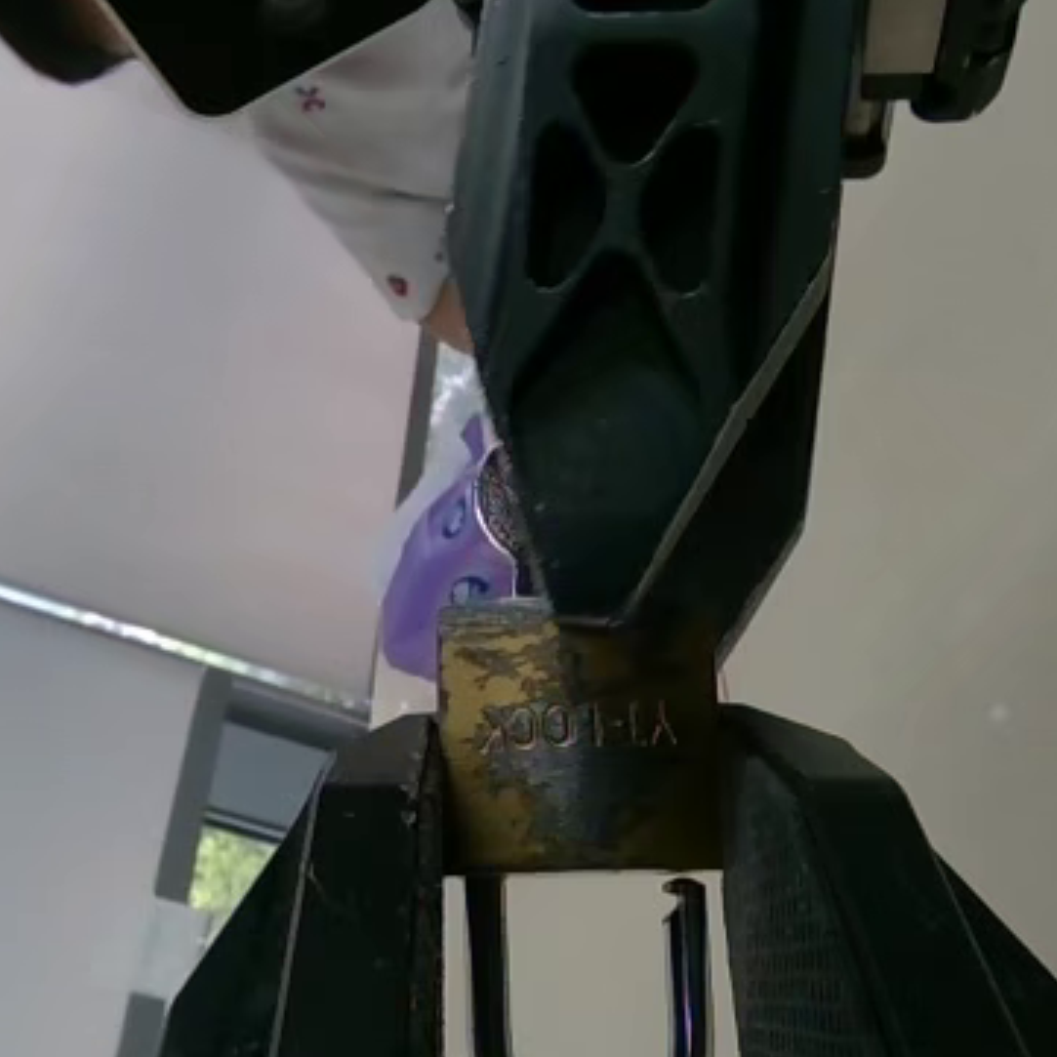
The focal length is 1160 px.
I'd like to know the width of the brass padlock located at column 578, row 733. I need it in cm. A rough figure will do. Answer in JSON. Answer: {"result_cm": 2}
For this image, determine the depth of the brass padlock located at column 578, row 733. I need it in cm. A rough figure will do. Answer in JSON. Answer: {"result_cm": 10}
